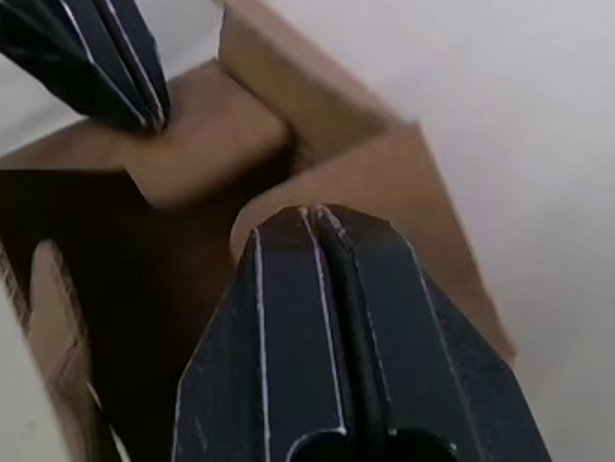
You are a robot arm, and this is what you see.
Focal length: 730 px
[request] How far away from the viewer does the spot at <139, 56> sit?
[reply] 6.0 in
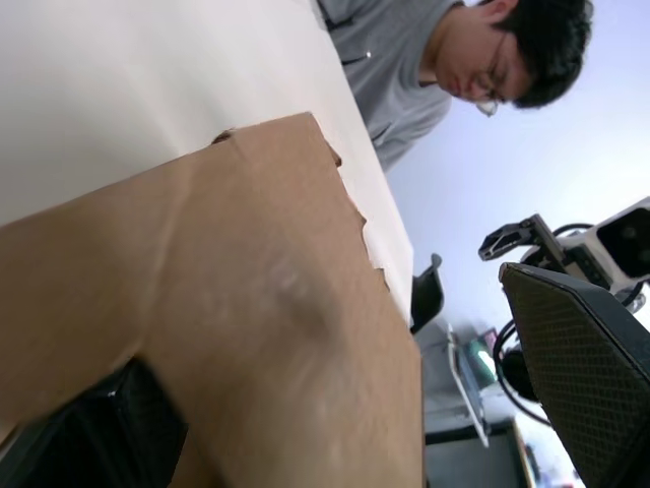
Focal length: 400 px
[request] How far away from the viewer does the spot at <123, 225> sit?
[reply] 2.6 in
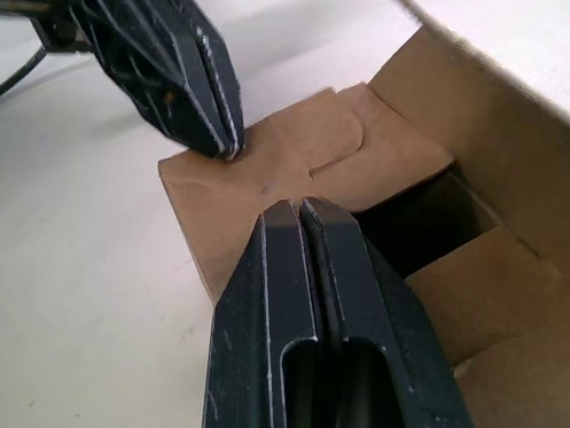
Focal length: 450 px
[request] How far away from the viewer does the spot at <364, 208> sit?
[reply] 4.2 in
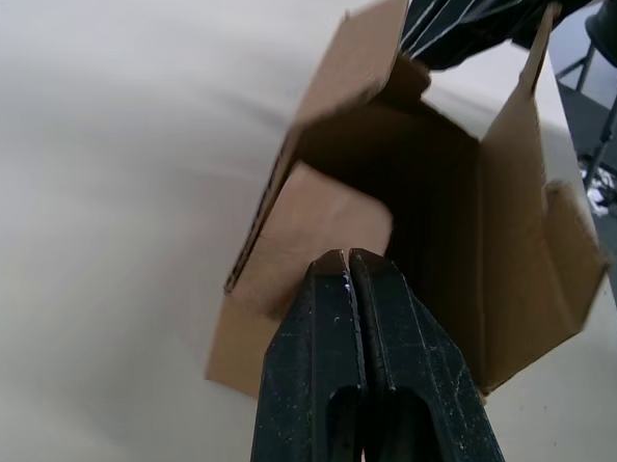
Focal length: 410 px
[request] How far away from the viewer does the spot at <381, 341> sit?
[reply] 2.4 in
